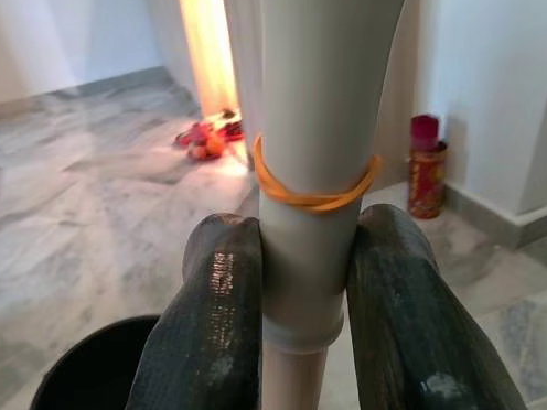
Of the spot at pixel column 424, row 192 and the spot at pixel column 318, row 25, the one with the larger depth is the spot at pixel column 424, row 192.
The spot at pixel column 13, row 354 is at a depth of one hundred nine centimetres.
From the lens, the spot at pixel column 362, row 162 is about eight centimetres away.
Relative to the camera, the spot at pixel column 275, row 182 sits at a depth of eight centimetres.
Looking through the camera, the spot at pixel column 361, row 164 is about eight centimetres away.
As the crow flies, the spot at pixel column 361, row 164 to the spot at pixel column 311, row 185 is one centimetre.
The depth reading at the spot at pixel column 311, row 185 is eight centimetres.
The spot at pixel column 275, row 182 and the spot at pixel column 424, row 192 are one hundred twenty-nine centimetres apart.
